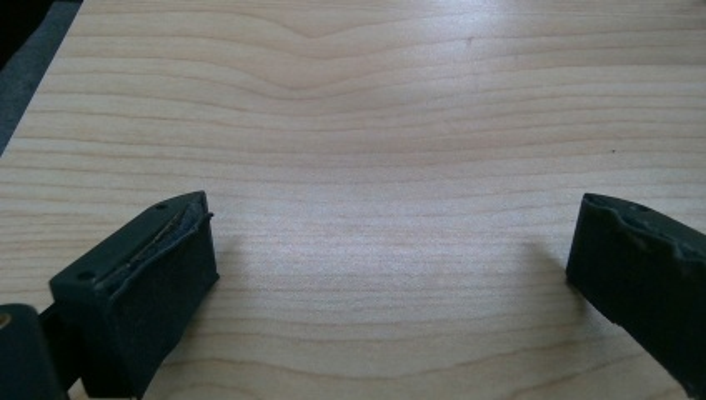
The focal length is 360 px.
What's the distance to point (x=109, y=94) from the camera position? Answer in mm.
123 millimeters
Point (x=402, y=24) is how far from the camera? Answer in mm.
135 millimeters
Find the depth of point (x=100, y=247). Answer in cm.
6.2 centimeters
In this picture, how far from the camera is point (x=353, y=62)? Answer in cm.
12.7 centimeters
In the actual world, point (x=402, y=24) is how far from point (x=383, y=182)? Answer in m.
0.067 meters
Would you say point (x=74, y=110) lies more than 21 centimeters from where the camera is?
no
